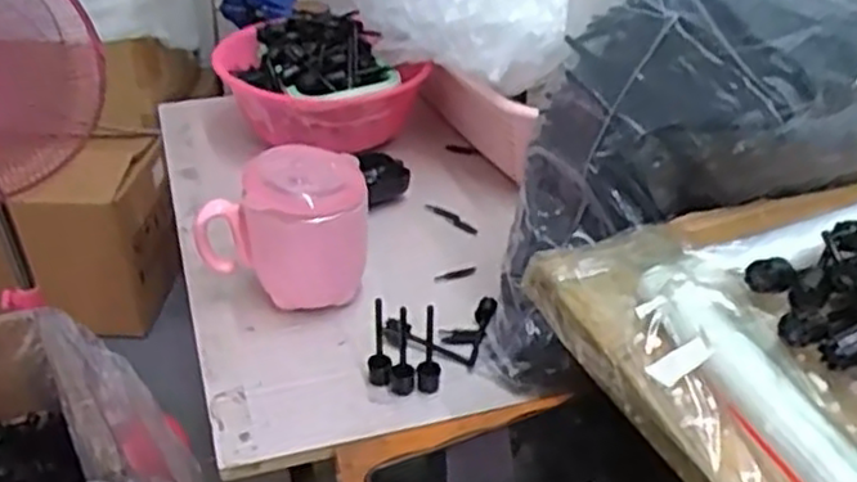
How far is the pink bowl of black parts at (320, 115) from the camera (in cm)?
75.8
